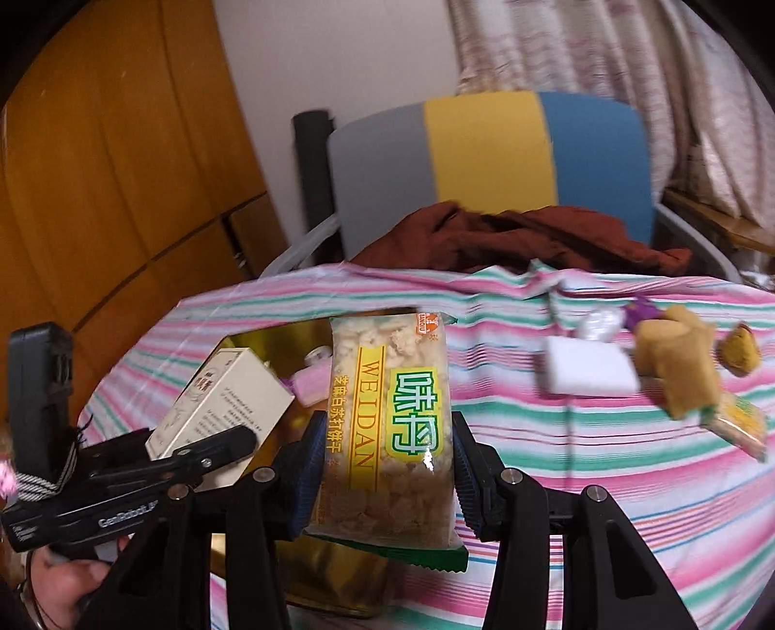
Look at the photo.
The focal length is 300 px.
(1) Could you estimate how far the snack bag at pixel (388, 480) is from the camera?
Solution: Its depth is about 9.8 centimeters.
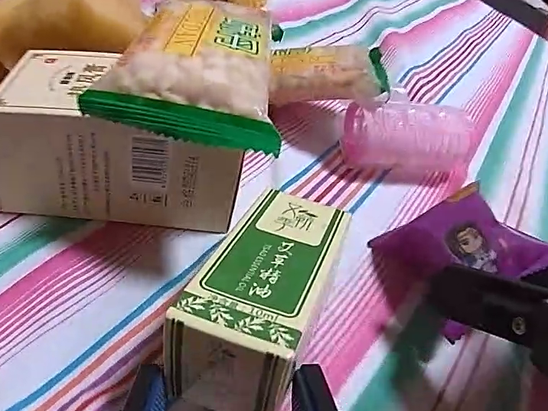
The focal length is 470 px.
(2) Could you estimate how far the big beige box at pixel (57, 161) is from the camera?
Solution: Its depth is about 16.1 centimeters.
